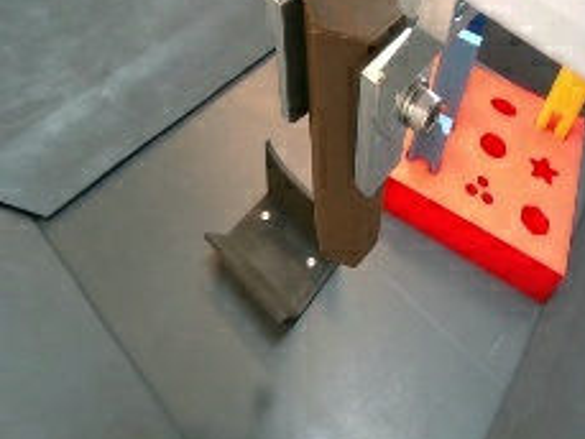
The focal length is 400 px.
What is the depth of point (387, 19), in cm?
11.9
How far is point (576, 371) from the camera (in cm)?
38.2
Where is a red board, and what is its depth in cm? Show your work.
Pixel: (501, 195)
Edges: (460, 254), (536, 127)
Size in the image = sqrt((536 - 460)^2 + (254 - 127)^2) = 148 px
Actual size ≈ 18.4 cm
Depth = focal length * actual size / size in the image = 400 * 18.4 / 148 = 49.7 cm
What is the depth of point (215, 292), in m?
0.457
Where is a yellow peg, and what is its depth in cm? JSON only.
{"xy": [568, 93], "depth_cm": 50.8}
